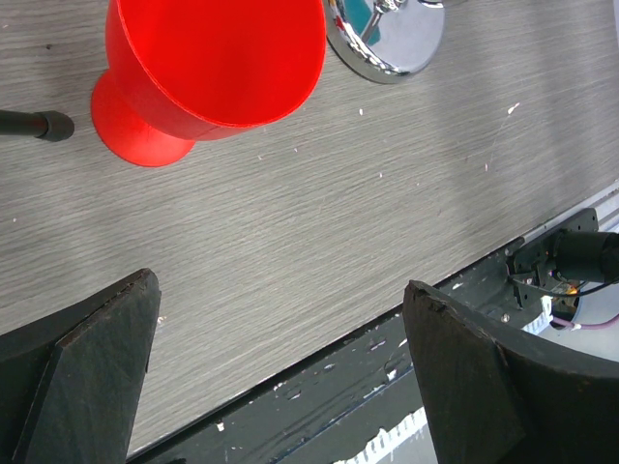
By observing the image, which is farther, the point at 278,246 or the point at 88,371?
the point at 278,246

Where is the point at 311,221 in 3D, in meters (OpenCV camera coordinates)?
(0.002, -0.009, 0.364)

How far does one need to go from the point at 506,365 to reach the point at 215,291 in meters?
0.263

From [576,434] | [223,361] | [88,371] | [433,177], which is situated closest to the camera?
[576,434]

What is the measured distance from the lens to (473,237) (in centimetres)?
47.8

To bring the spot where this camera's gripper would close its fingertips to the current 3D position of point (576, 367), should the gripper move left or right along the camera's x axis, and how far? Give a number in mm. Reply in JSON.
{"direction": "right", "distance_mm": 53}

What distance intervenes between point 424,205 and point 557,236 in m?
0.226

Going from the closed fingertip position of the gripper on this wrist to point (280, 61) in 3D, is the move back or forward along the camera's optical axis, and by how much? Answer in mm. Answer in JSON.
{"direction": "forward", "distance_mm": 36}

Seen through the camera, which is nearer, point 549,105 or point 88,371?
point 88,371

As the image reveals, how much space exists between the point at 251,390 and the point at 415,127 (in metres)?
0.295

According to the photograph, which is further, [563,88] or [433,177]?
[563,88]

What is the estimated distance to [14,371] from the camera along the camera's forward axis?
0.216ft

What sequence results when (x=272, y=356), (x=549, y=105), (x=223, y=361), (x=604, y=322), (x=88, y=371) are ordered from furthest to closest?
1. (x=604, y=322)
2. (x=549, y=105)
3. (x=272, y=356)
4. (x=223, y=361)
5. (x=88, y=371)

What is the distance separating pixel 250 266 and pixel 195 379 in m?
0.095

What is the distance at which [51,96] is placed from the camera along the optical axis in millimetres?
258

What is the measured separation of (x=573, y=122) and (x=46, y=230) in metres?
0.638

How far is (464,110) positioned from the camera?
46.7 cm

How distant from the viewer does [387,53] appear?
0.379 meters

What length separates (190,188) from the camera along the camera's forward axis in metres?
0.307

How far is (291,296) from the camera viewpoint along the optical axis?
0.355m

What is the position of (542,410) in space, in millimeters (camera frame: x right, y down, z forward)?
(38, 29, 70)

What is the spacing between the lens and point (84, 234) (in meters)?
0.270

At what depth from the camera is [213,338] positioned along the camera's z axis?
12.54 inches

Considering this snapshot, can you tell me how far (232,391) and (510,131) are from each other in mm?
431

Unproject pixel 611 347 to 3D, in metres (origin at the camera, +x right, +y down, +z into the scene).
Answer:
(0.459, 0.176, 0.650)

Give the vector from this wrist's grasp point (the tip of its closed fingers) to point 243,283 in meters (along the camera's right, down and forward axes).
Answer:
(-0.043, 0.022, 0.182)

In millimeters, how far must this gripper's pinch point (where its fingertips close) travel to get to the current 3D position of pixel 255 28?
121
